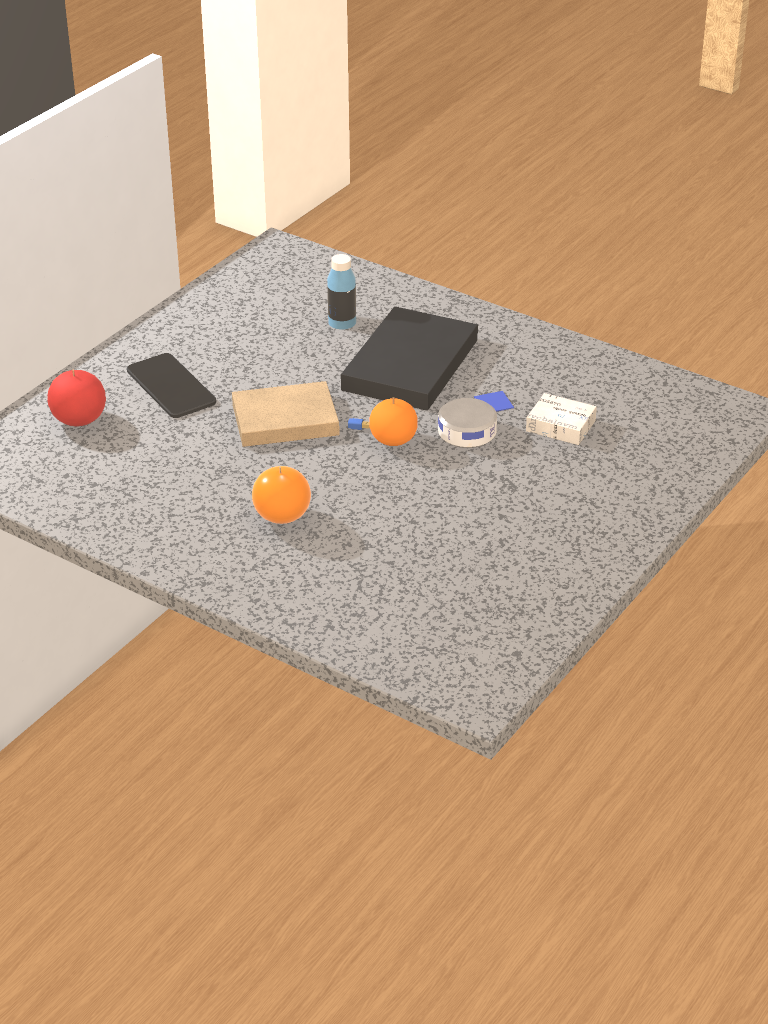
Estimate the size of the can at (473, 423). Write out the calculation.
Actual size ~ 8.3 cm
Endpoints: (438, 423), (496, 423)
Apparent size = 496 - 438 = 58 px
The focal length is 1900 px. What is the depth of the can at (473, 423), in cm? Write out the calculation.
Depth = focal length * actual size / apparent size = 1900 * 8.3 / 58 = 271.9 cm
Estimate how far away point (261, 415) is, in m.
2.764
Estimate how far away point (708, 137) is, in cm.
546.9
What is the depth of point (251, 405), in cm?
278.5
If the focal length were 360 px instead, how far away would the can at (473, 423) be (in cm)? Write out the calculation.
Depth = focal length * actual size / apparent size = 360 * 8.3 / 58 = 51.5 cm
